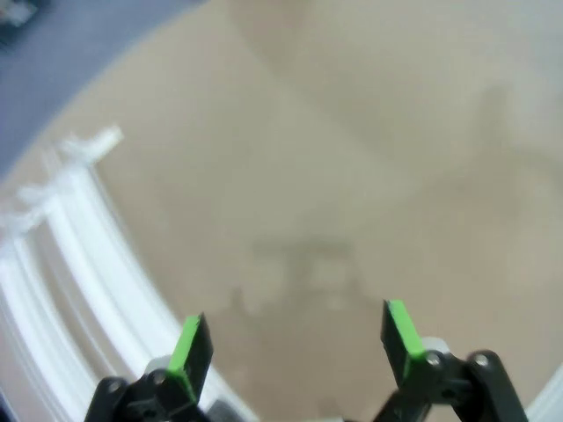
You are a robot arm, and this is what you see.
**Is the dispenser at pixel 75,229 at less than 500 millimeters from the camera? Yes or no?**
yes

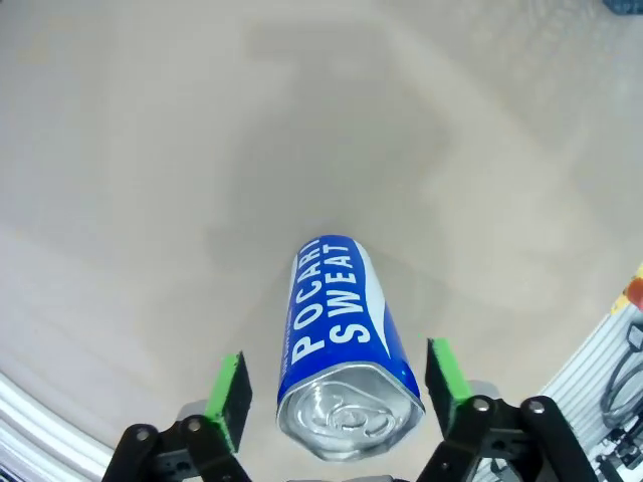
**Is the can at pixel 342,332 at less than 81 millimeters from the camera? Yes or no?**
no

